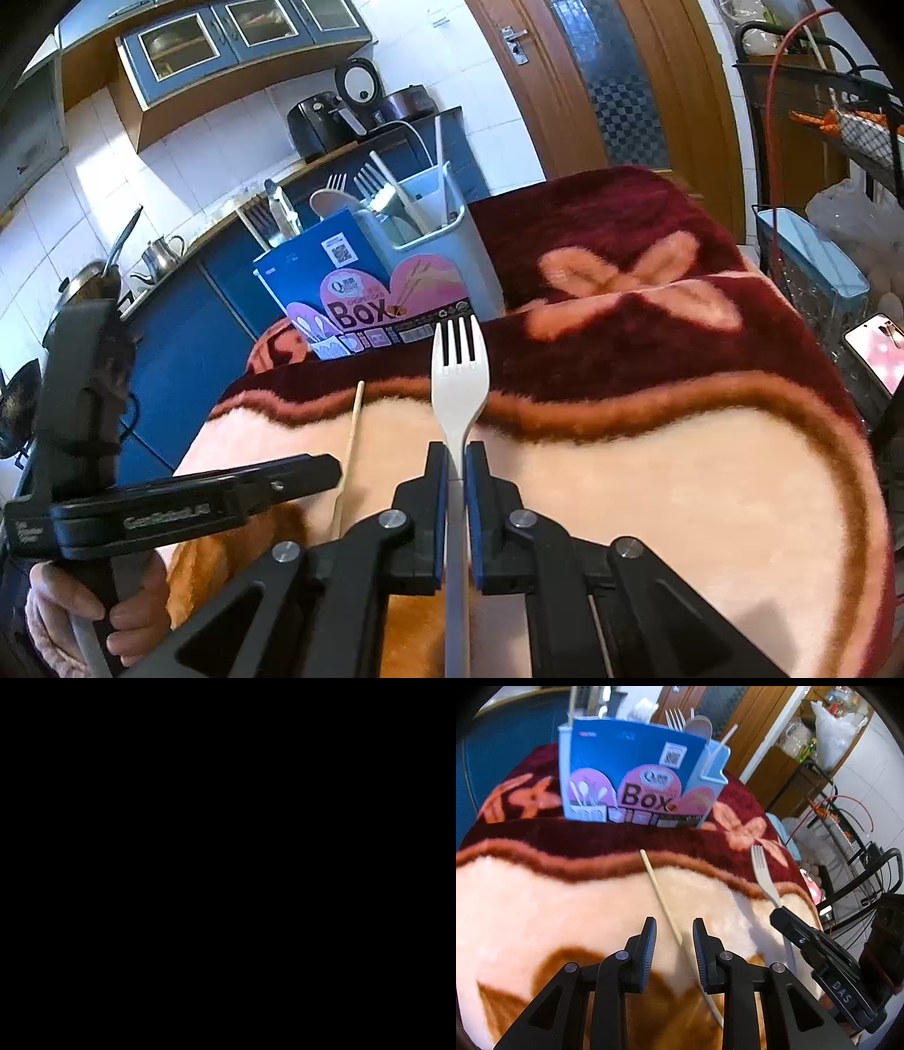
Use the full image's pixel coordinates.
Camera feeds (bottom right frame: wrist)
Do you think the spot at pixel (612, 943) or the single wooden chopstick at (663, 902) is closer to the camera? The spot at pixel (612, 943)
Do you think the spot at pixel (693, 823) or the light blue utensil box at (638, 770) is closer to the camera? The light blue utensil box at (638, 770)
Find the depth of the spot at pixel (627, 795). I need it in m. Roughly 0.154 m
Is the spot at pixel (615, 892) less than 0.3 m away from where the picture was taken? Yes
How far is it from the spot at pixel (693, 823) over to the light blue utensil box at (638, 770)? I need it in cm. Roughly 10.8 cm
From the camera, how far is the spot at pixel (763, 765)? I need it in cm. Roughly 94.0 cm
